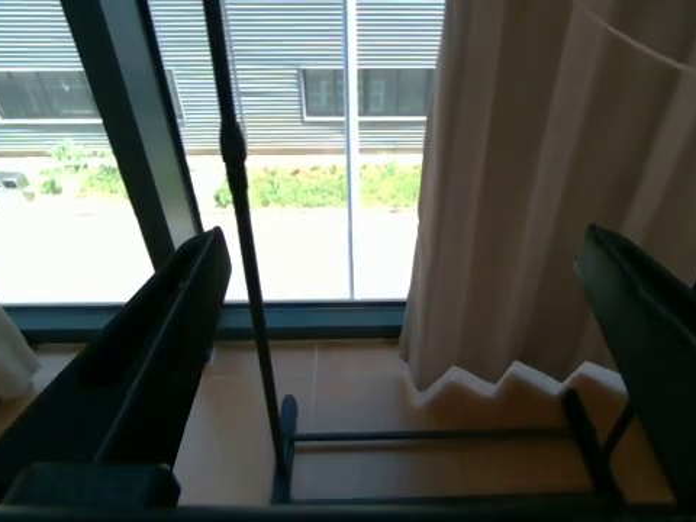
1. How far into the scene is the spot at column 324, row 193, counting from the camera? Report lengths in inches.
The camera is 53.7 in from the spot at column 324, row 193.
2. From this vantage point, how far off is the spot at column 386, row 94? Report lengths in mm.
About 1174 mm.
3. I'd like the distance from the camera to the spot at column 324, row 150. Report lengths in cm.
128.0 cm or so.
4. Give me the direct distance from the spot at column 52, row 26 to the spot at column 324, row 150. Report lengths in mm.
~664 mm
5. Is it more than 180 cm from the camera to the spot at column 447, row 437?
no
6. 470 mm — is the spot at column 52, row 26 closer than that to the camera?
no
